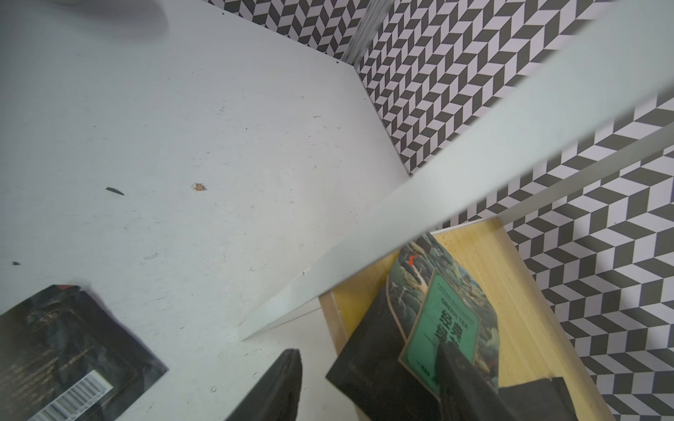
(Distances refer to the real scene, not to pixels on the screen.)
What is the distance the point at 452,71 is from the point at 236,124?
0.382 m

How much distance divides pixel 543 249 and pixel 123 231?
0.525 metres

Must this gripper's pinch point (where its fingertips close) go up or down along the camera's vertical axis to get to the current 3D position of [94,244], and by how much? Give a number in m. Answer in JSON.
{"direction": "up", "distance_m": 0.033}

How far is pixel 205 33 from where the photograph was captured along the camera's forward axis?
369 mm

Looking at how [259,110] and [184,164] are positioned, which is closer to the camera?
[184,164]

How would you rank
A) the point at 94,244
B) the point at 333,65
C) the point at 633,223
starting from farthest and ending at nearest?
1. the point at 333,65
2. the point at 633,223
3. the point at 94,244

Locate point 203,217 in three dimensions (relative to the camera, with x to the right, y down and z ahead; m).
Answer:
(-0.153, -0.003, 0.238)

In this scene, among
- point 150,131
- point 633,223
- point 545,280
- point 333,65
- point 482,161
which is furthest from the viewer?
point 333,65

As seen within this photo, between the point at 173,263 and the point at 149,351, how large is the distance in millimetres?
64

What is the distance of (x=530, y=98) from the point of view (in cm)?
4.2

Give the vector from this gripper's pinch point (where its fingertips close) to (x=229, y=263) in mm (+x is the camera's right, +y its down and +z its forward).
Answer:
(-124, -10, 138)

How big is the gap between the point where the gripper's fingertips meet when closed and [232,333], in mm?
162

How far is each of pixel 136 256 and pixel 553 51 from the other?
21.29 inches

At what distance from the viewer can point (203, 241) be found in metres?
0.228

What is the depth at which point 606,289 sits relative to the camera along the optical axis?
0.324 meters

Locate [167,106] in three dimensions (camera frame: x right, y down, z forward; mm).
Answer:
(-217, -123, 273)

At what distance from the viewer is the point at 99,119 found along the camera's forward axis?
0.740 feet

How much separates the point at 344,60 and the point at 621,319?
0.701 metres

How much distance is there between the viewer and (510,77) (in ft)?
1.208

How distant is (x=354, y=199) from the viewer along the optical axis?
15.31 inches

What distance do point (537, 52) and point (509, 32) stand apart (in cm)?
5.6

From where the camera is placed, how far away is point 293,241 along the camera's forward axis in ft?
0.941

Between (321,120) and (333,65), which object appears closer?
(321,120)

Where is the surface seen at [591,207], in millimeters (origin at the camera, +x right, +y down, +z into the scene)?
(330, -17, 327)

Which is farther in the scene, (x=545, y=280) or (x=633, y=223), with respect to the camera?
(x=545, y=280)

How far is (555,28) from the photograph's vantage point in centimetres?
32.6

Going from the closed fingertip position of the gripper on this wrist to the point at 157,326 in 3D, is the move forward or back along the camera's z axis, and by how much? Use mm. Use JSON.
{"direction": "forward", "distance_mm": 87}
